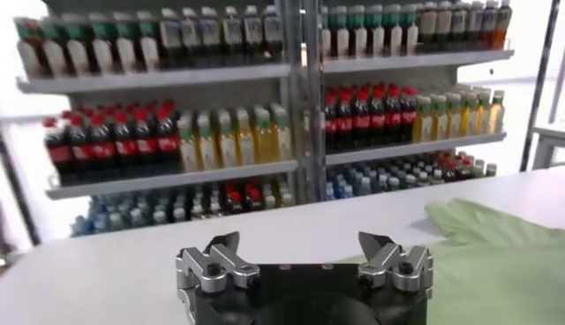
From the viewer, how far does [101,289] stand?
41.0 cm

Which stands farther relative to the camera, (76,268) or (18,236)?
(18,236)

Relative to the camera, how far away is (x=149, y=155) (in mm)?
1045

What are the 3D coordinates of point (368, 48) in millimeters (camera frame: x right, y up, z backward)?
(341, 470, -1148)

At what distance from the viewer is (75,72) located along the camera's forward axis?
0.969m

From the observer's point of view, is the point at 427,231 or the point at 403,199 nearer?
the point at 427,231

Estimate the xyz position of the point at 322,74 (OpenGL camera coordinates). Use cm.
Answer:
(13.5, 31.1, -97.9)

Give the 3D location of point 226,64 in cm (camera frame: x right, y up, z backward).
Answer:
(-20.2, 36.8, -104.9)

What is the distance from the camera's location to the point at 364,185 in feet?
4.078

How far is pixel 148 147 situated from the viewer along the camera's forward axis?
3.390ft

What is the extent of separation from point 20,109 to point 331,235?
1779 mm

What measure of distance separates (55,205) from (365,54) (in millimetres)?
1796

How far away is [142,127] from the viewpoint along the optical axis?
1019mm

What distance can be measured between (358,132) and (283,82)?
0.466 meters

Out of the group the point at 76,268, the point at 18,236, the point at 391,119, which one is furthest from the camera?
the point at 18,236

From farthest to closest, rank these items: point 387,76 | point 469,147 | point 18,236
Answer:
point 469,147 > point 18,236 > point 387,76

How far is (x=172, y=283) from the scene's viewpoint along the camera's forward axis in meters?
0.412

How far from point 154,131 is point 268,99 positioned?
588mm

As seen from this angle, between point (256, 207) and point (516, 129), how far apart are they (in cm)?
201.4

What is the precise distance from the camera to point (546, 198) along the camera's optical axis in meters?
0.586

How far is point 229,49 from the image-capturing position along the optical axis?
3.402ft
